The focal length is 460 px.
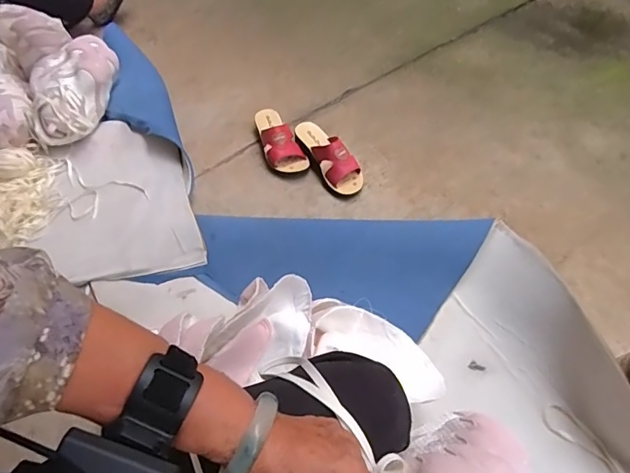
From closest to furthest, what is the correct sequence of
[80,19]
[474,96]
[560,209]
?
[560,209] → [474,96] → [80,19]

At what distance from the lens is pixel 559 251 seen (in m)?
0.951

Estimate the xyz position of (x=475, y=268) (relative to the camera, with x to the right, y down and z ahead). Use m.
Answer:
(0.300, 0.062, 0.897)

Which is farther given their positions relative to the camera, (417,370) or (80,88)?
(80,88)

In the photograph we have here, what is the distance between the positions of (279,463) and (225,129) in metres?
1.025

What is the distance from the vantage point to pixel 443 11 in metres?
1.474

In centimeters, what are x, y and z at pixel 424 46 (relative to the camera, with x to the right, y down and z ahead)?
(30.9, -54.4, 137.1)

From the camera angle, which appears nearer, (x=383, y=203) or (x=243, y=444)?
(x=243, y=444)

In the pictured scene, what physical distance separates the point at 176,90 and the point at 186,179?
388 mm

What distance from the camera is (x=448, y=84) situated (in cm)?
126.4

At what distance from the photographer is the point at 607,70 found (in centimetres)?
129.3

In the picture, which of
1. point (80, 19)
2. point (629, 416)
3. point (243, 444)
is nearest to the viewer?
point (243, 444)

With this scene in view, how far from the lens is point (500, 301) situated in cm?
85.2

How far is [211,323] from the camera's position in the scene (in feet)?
1.573

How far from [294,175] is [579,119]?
70.7 cm

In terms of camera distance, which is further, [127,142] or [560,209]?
[127,142]

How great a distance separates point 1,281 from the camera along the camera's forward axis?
0.245 meters

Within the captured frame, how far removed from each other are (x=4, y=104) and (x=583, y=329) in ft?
4.138

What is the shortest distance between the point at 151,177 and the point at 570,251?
903 mm

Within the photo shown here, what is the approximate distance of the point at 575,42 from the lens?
4.514ft

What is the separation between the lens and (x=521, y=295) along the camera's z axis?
838 mm

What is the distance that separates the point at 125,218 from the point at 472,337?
74.8 cm

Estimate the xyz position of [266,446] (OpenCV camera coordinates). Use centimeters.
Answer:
(-3.0, 12.8, 27.6)
